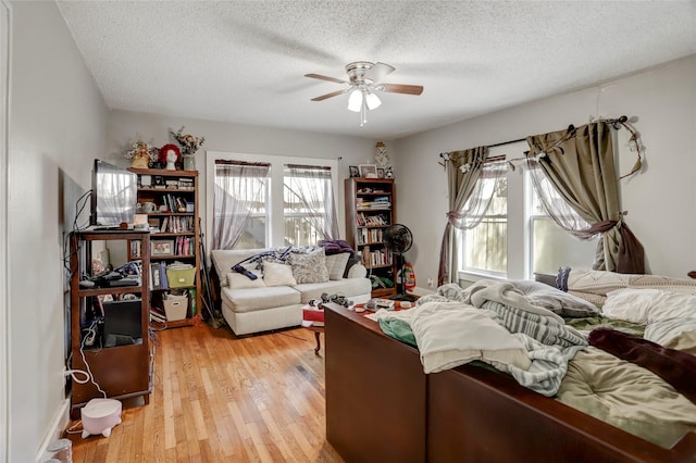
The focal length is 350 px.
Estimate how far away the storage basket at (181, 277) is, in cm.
389.3
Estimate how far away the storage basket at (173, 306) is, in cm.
388.3
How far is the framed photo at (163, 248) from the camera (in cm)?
396.1
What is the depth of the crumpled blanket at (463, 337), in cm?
110.4
